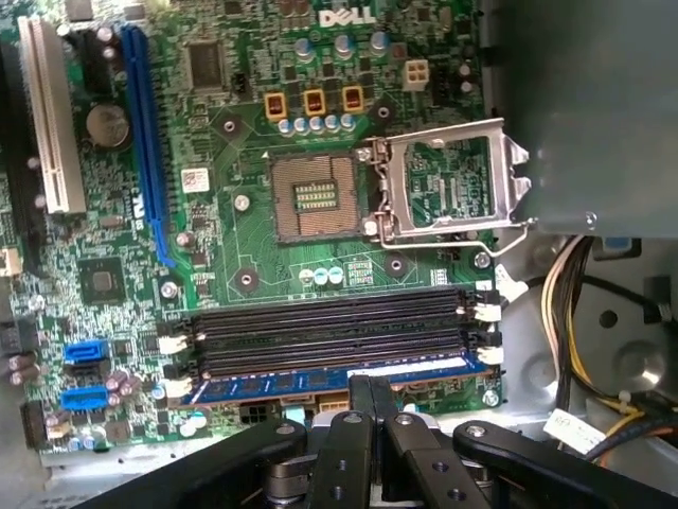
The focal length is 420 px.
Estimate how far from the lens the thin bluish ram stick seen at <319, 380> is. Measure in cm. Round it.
18
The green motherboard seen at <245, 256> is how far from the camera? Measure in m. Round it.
0.21
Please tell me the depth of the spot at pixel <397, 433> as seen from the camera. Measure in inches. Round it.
4
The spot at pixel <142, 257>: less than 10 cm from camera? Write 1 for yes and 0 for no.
0
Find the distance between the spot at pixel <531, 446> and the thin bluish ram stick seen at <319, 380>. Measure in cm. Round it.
10
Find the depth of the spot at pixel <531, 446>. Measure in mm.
99
